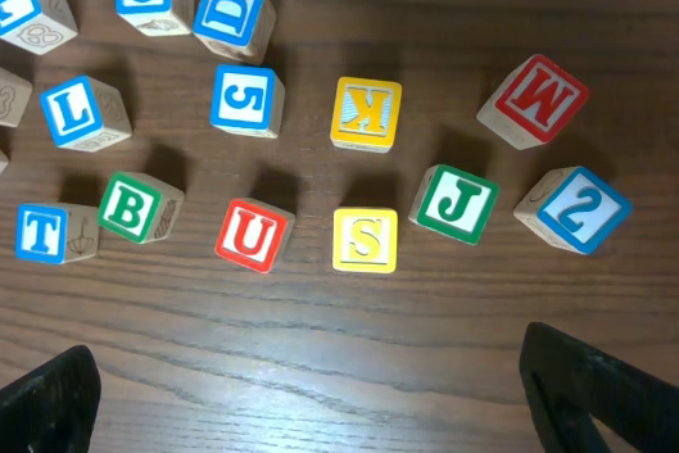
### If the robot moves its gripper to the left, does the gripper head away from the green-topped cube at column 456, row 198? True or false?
True

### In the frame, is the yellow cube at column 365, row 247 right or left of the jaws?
Right

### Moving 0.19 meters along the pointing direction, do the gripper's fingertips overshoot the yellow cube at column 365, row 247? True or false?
True

